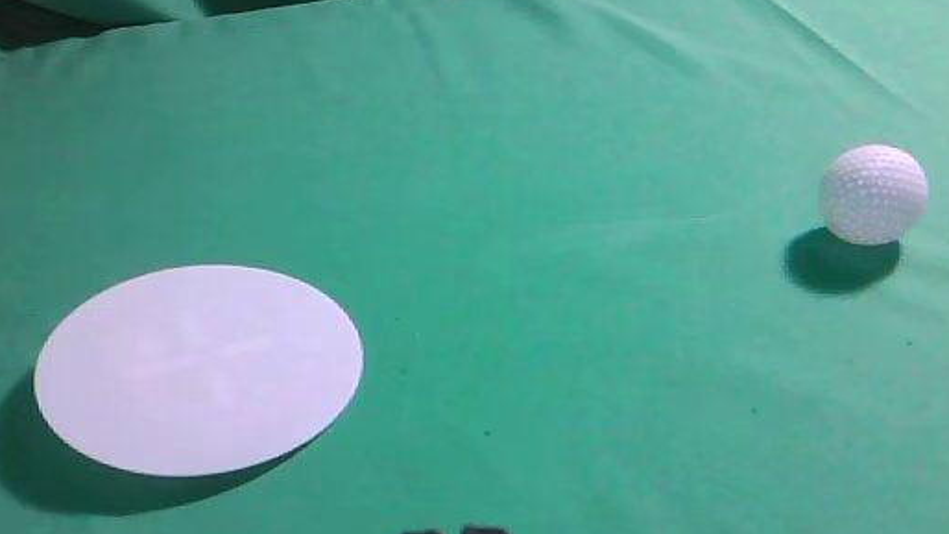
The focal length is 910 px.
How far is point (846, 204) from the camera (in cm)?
36.4
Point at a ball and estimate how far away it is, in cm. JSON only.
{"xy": [876, 187], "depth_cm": 35.5}
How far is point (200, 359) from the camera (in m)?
0.347
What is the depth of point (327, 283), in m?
0.392
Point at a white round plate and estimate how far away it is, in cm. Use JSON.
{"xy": [191, 372], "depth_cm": 34.2}
